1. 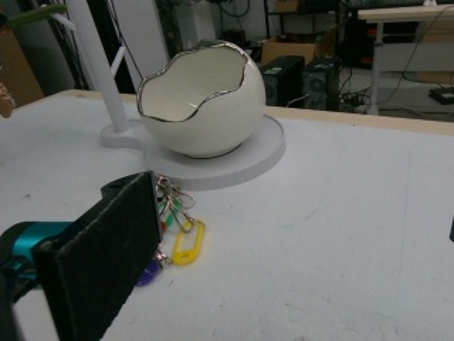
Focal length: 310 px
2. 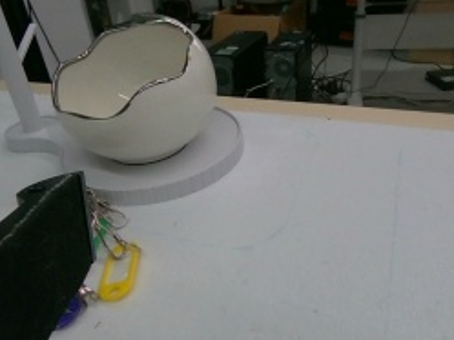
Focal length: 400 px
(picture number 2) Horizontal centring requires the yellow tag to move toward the right.
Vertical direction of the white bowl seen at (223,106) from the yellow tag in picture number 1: up
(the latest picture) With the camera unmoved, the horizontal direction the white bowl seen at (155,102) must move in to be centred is right.
